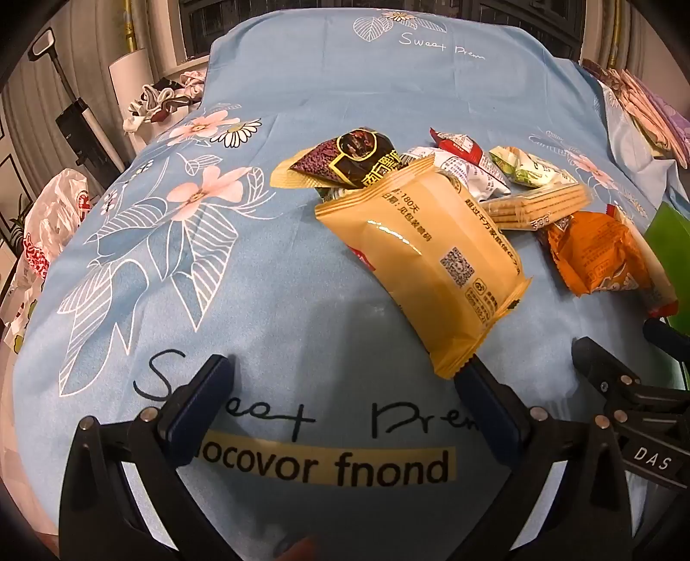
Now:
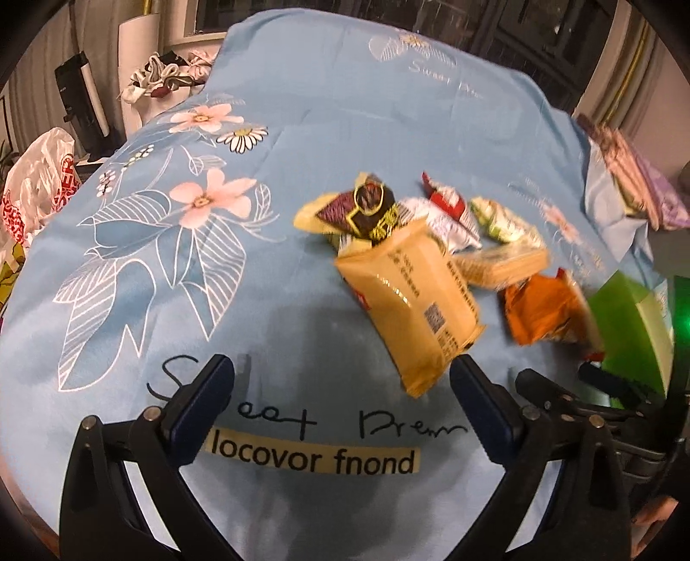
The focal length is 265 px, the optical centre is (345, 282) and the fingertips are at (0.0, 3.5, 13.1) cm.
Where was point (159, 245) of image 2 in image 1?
[150, 241]
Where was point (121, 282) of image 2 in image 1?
[117, 284]
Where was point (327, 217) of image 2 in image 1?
[304, 168]
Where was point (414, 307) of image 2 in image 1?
[426, 254]
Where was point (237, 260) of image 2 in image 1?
[227, 243]
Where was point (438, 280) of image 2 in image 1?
[457, 221]
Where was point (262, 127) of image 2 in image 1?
[255, 120]
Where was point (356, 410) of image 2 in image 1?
[368, 403]
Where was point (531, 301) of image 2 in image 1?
[579, 241]
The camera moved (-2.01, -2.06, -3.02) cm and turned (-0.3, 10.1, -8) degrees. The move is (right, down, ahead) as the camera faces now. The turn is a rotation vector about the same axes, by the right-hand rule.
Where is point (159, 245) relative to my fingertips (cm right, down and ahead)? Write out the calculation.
Same point in image 1: (150, 241)
Lens distortion: too large to triangulate
Estimated depth ≈ 14.7 cm
Right of the camera ≈ -12.7 cm
Down from the camera ≈ -2.5 cm
From the fingertips = (right, down, depth) - fingertips = (-12.7, -2.5, 14.7) - (0.0, 3.5, 13.1) = (-12.7, -6.0, 1.6) cm
Between the fingers? no
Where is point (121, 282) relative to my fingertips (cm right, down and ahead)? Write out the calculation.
Same point in image 1: (117, 284)
Lens distortion: too large to triangulate
Estimated depth ≈ 12.5 cm
Right of the camera ≈ -14.5 cm
Down from the camera ≈ 0.0 cm
From the fingertips = (right, down, depth) - fingertips = (-14.5, 0.0, 12.5) - (0.0, 3.5, 13.1) = (-14.5, -3.5, -0.6) cm
Between the fingers? no
